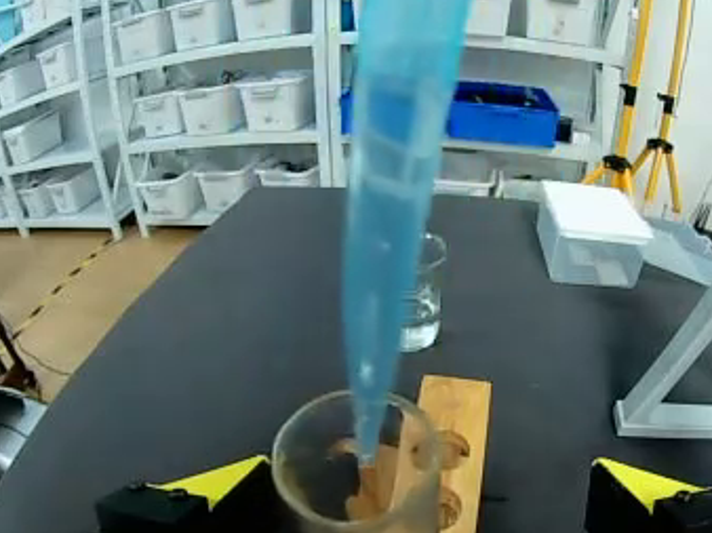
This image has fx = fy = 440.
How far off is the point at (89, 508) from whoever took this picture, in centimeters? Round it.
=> 24 cm
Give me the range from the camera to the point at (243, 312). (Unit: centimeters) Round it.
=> 42 cm
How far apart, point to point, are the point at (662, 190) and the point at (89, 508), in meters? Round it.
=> 2.51 m
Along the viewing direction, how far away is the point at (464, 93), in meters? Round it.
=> 1.90 m
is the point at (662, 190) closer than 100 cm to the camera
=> no
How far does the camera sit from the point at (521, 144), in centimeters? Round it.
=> 158 cm
